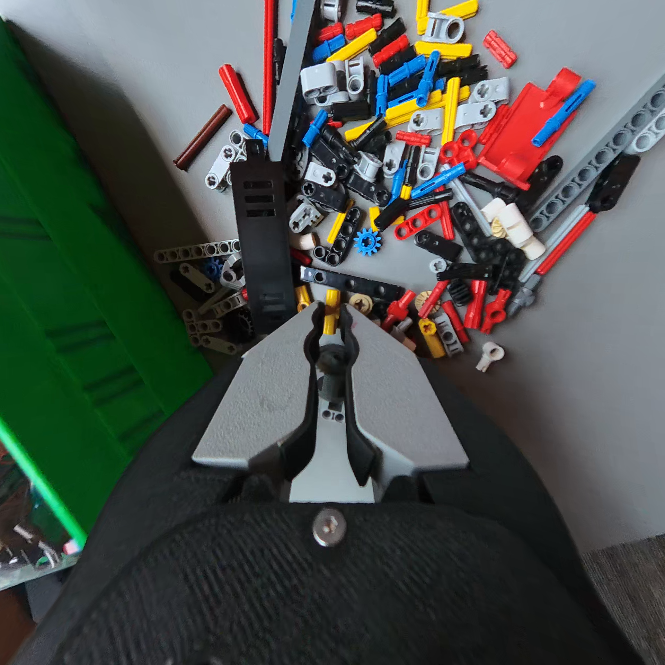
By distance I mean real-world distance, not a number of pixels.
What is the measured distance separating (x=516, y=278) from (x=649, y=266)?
0.193 ft

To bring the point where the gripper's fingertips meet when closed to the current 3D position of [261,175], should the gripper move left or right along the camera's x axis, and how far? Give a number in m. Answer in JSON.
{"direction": "left", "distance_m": 0.032}

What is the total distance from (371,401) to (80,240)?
0.15 metres

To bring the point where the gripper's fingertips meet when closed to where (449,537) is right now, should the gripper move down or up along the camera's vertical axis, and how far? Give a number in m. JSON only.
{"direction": "down", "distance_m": 0.051}

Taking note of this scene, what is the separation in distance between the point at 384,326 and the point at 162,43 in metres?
0.18

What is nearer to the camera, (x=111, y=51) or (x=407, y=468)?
(x=407, y=468)

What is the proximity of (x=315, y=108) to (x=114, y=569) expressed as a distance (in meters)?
0.17

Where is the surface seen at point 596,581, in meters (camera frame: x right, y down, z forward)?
(0.841, 0.794, 0.888)

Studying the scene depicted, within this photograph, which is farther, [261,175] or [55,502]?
[261,175]

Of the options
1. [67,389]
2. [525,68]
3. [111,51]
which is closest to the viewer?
[67,389]

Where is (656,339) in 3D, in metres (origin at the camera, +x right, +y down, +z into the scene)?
(0.157, 0.003, 0.135)

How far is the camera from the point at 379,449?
0.07 meters

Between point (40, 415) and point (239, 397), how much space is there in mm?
65

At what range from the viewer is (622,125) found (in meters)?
0.11

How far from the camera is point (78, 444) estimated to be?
0.09 metres

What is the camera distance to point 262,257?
5.37 inches

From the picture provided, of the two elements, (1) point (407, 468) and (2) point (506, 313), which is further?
(2) point (506, 313)

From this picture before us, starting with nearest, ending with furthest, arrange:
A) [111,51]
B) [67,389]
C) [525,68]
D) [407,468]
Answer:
[407,468] < [67,389] < [525,68] < [111,51]

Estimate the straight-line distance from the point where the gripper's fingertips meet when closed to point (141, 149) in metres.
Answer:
0.14

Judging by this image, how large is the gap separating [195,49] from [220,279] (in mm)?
112

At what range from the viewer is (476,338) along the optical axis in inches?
5.91

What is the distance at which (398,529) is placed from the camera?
0.05 metres

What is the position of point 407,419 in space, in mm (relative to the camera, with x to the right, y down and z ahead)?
(20, 23, 74)

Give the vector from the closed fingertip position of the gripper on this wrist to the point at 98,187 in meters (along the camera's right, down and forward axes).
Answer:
(-0.133, -0.067, 0.006)

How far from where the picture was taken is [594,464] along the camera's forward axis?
156 mm

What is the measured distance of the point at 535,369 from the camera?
14.9cm

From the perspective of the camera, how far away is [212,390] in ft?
0.27
